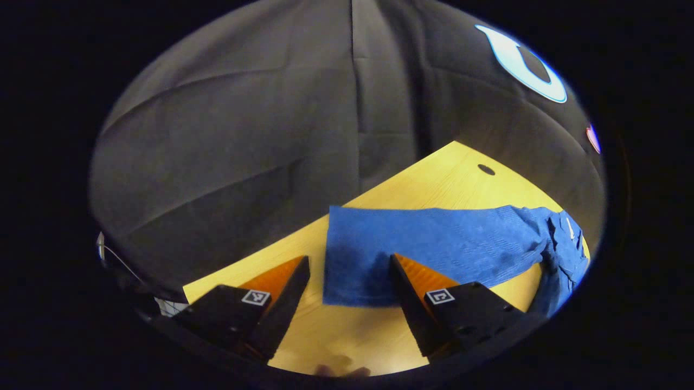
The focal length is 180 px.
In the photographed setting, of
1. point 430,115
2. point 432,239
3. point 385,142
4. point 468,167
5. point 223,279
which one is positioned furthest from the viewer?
point 385,142

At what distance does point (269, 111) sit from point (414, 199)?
17.56 inches

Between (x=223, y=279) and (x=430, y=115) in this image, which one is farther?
(x=430, y=115)

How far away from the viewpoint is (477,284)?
7.0 centimetres

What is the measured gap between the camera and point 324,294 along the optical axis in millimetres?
132

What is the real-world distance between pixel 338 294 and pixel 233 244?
1.852 feet

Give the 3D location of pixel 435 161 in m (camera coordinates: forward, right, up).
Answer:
(0.336, 0.195, 0.092)

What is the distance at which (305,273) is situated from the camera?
13.2 centimetres

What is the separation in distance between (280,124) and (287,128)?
0.026 m

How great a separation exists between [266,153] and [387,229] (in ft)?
1.412

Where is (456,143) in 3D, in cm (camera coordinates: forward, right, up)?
(46.7, 37.1, 20.9)

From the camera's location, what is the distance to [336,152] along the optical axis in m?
0.602

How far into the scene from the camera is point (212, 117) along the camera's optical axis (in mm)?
301

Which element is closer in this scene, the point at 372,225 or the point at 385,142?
the point at 372,225

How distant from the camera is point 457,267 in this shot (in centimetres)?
14.5

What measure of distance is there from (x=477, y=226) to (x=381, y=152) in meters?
0.555

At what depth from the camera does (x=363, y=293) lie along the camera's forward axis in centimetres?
13.3

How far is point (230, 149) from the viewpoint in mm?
380

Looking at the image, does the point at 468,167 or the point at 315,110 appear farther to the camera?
the point at 315,110

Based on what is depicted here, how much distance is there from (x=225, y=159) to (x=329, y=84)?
40.7cm

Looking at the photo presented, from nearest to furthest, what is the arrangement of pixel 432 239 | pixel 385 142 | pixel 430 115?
pixel 432 239
pixel 430 115
pixel 385 142

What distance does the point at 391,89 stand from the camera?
1.581ft

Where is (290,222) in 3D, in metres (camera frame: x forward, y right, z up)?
(0.637, -0.212, -0.106)
